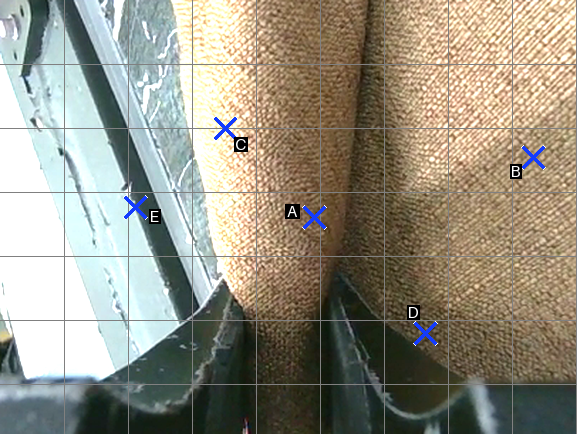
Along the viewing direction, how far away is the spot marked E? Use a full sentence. By my estimate, the spot marked E is 10.0 inches from the camera.
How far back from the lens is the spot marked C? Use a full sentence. In this image, the depth of the spot marked C is roughly 4.1 inches.
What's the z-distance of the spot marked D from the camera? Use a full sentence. In this image, the depth of the spot marked D is roughly 4.8 inches.
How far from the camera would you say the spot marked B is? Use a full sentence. The camera is separated from the spot marked B by 3.7 inches.
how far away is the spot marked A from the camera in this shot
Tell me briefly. The spot marked A sits 4.3 inches from the camera.
